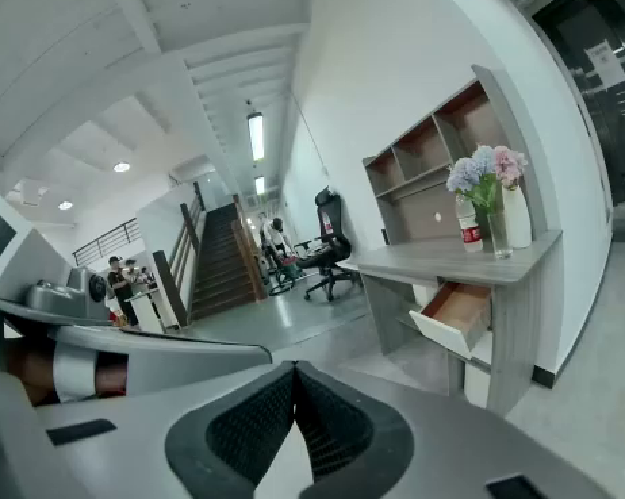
Let me know the depth of the drawer at x=452, y=313.
a) 0.8 feet
b) 1.2 feet
c) 1.9 feet
c) 1.9 feet

Depth reading at pixel x=371, y=206?
a) 10.2 feet
b) 5.4 feet
c) 35.9 feet
d) 19.1 feet
b) 5.4 feet

At what distance from the camera does pixel x=200, y=272 appear?
a) 11.2 feet
b) 22.1 feet
c) 86.2 feet
d) 43.6 feet
a) 11.2 feet

